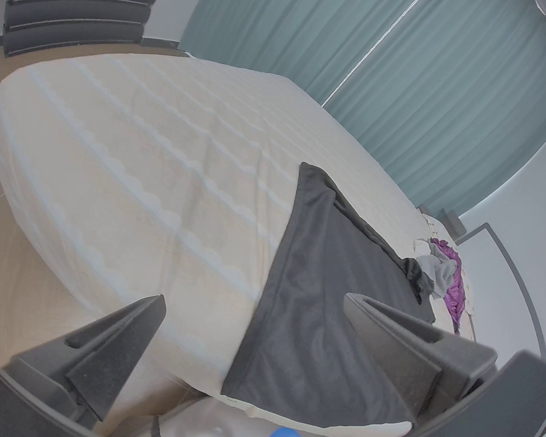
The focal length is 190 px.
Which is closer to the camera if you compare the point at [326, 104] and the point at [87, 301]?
the point at [87, 301]
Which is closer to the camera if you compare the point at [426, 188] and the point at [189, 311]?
the point at [189, 311]
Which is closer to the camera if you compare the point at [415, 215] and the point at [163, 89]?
the point at [163, 89]
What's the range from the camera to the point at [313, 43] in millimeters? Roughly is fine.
about 1212 mm
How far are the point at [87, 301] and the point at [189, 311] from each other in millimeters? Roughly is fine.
about 87 mm
